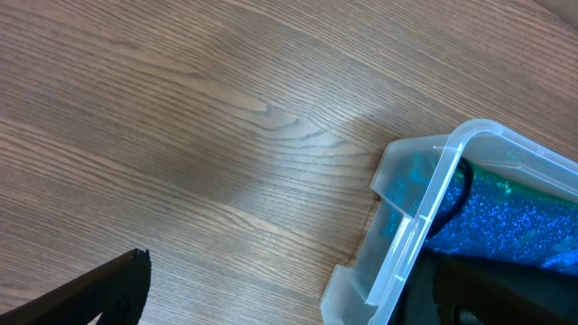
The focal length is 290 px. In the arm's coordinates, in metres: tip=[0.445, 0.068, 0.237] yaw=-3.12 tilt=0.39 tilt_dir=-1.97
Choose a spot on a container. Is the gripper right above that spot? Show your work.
Container: pixel (374, 298)
Where the gripper would land: (254, 172)
Offset right in the image ≈ 0.091 m
Offset up in the image ≈ -0.089 m
Image right, in the arm's axes = (cos(yaw), sin(yaw)) = (cos(-3.12), sin(-3.12)) = (-1.000, -0.022)
Image up, in the arm's axes = (-sin(yaw), cos(yaw)) = (0.022, -1.000)
Move = offset right · image right + offset up · image up = 0.091 · (-1.000, -0.022) + (-0.089) · (0.022, -1.000) = (-0.093, 0.087) m
New position = tip + move = (0.445, 0.068) + (-0.093, 0.087) = (0.352, 0.155) m
Length of the move = √((-0.093)² + 0.087²) = 0.127 m
Lined up (within 0.02 m)? 0.127 ≥ 0.02, so no
